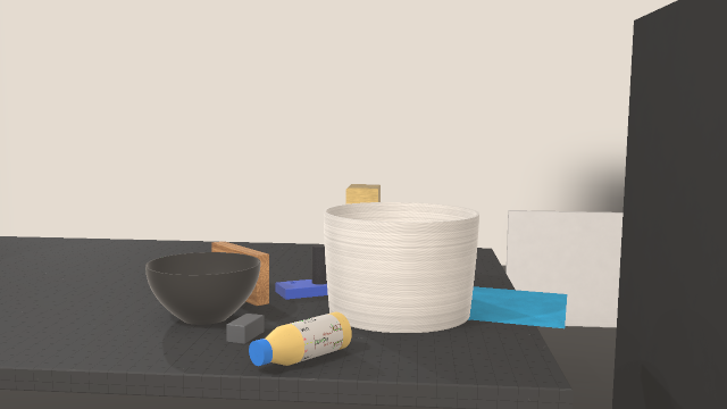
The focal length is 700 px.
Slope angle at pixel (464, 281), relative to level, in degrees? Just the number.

85

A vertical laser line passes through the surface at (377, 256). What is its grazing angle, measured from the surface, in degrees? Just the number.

3

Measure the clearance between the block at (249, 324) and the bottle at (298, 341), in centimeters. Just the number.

7.4

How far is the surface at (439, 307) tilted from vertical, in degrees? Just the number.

5

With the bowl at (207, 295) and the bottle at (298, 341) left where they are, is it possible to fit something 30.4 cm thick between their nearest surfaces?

No

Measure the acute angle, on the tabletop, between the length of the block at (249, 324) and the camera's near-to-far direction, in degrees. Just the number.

18

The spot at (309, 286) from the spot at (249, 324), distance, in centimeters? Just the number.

25.2

